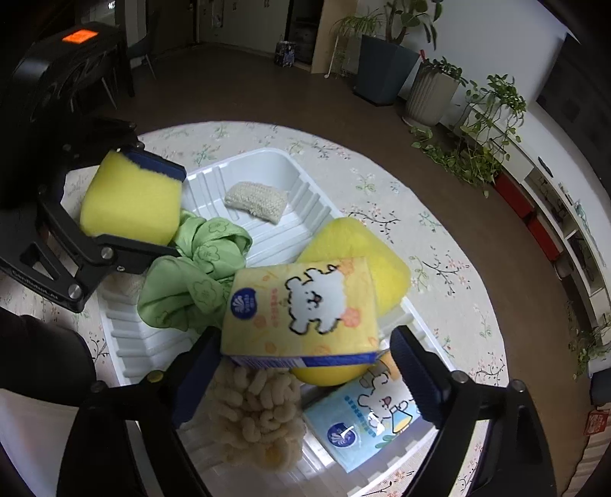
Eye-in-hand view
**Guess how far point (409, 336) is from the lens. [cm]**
Looks like 9.7 cm.

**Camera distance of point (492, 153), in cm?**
92.1 cm, roughly.

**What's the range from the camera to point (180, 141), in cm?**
It's roughly 24.9 cm from the lens.

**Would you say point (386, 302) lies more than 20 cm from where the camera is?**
nope

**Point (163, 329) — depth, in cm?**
14.7 cm.

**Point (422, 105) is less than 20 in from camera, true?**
nope

